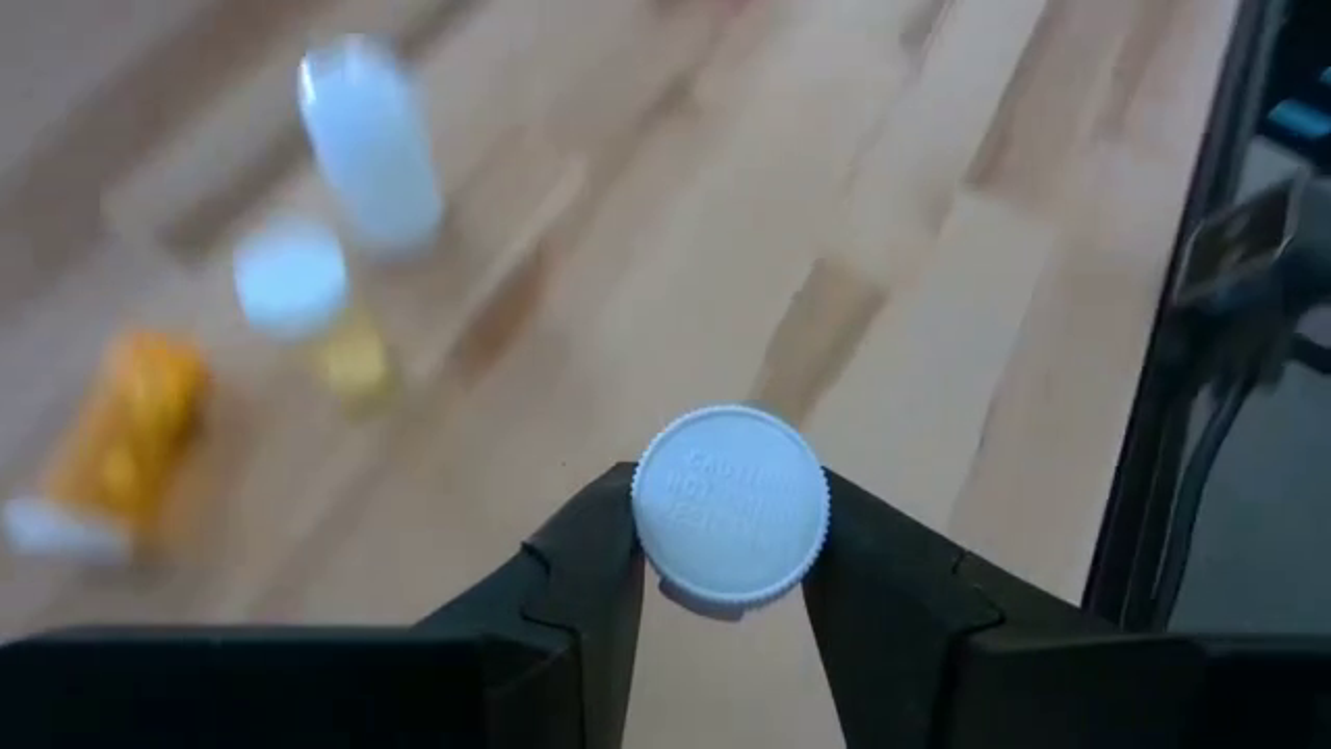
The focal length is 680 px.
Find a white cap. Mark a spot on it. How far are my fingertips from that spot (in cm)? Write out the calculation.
Where the fingertips would meet: at (732, 498), depth ≈ 11.0 cm
White cap: at (733, 502), depth ≈ 8.8 cm
Ahead = object depth - fingertip depth = 8.8 - 11.0 = -2.2 cm
Right of the fingertips ≈ -0.2 cm
Down from the fingertips ≈ -0.3 cm
Straight-line distance = √(ahead² + right² + down²) = √((-2.2)² + (-0.2)² + (-0.3)²) = 2.2 cm
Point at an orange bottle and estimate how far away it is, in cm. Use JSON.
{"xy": [90, 517], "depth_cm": 17.0}
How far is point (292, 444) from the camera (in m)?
0.203
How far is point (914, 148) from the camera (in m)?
0.291
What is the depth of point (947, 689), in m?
0.060
